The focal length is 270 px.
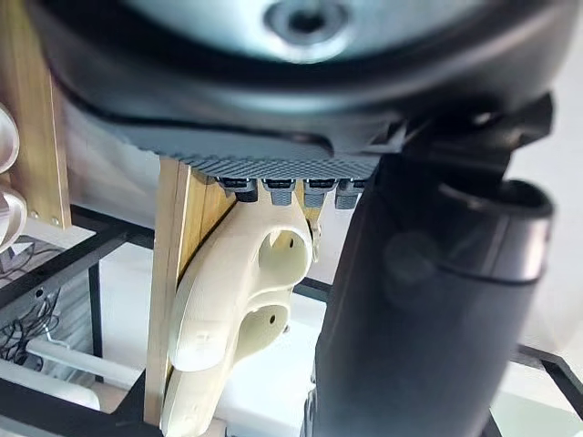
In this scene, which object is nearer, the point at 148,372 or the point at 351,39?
the point at 351,39

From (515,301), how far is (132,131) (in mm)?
81

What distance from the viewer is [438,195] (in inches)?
1.69

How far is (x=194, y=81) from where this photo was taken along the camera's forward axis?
4.6 centimetres

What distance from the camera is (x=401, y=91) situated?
4.3 cm

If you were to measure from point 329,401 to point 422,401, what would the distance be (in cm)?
2.2

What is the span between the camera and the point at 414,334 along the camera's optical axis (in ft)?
0.16

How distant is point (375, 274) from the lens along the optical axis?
0.05 m

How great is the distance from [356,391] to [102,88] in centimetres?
7.6

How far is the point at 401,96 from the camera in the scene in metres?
0.04

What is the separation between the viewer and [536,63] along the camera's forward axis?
1.63 inches

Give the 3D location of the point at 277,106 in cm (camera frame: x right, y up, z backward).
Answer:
(-0.4, 2.2, -4.9)

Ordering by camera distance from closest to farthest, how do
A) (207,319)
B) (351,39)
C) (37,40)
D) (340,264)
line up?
(351,39) → (340,264) → (207,319) → (37,40)

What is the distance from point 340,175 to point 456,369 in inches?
2.01

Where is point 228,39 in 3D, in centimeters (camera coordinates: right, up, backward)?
(-1.1, 2.9, -4.1)

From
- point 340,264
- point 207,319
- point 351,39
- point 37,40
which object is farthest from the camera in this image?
point 37,40

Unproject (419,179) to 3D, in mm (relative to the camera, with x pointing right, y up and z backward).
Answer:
(20, 9, -47)

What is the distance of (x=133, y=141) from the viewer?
0.204 ft

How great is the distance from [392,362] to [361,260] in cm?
2.0

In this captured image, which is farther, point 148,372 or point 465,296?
point 148,372

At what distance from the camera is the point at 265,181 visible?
0.11 m
